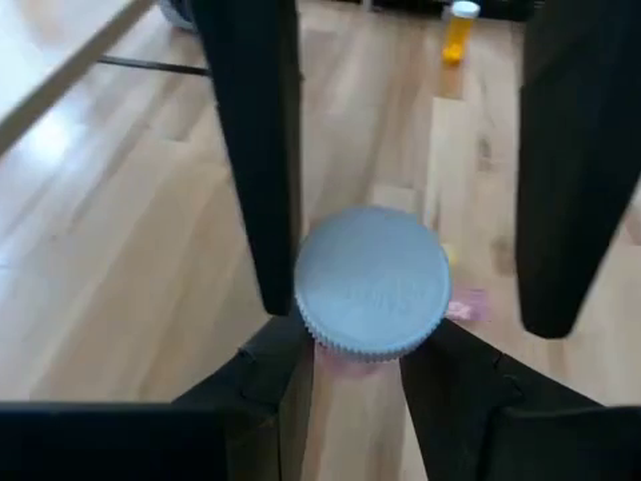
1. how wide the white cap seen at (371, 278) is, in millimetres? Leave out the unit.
26
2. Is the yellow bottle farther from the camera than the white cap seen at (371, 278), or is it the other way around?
yellow bottle
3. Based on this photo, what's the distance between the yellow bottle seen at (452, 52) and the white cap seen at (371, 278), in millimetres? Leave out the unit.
497
